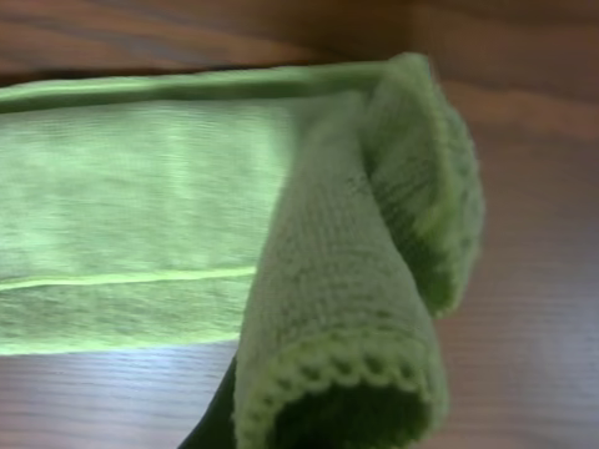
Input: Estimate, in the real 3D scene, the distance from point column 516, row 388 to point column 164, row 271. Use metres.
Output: Around 0.203 m.
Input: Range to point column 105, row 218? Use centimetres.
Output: Around 16.0 cm.
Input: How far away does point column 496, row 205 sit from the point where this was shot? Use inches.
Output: Around 7.7 in.
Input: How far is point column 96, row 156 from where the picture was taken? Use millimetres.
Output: Around 151 mm.
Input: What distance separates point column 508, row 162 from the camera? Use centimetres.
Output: Around 18.8 cm.
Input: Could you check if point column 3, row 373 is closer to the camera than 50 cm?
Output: Yes.
